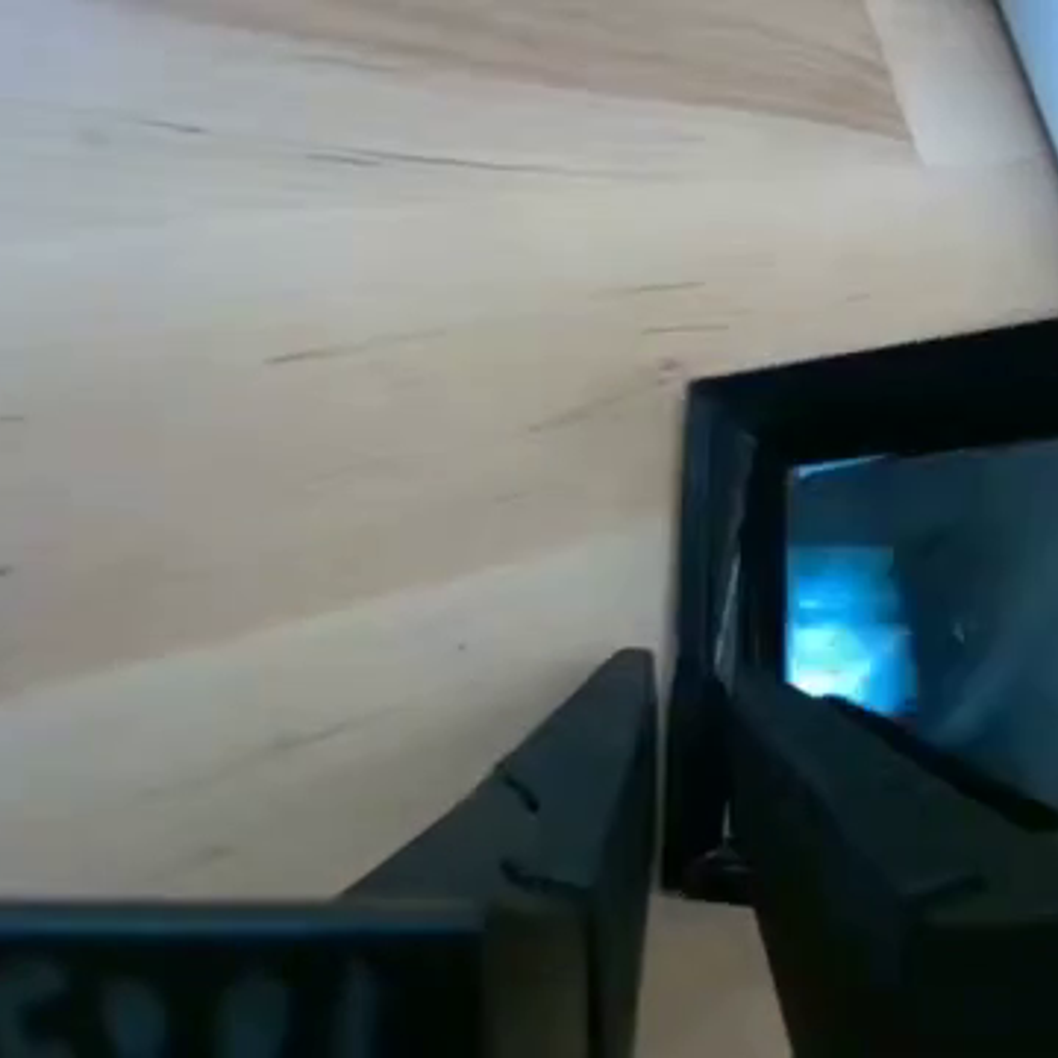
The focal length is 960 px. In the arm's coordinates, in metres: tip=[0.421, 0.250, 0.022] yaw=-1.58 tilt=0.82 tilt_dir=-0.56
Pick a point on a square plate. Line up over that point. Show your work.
Square plate: at (1006, 630)
Where the gripper would land: (684, 703)
Error right in the picture ≈ 0.023 m
Error up in the picture ≈ 0.005 m
Picture right, in the arm's axes = (cos(yaw), sin(yaw)) = (cos(-1.58), sin(-1.58)) = (-0.009, -1.000)
Picture up, in the arm's axes = (-sin(yaw), cos(yaw)) = (1.000, -0.009)
Move = error right × picture right + error up × picture up = 0.023 × (-0.009, -1.000) + 0.005 × (1.000, -0.009) = (0.005, -0.023) m
Goal = tip + move = (0.421, 0.250) + (0.005, -0.023) = (0.426, 0.227) m
Distance to move = √(0.005² + (-0.023)²) = 0.024 m
Lined up already (within 0.02 m)? 0.024 ≥ 0.02, so no
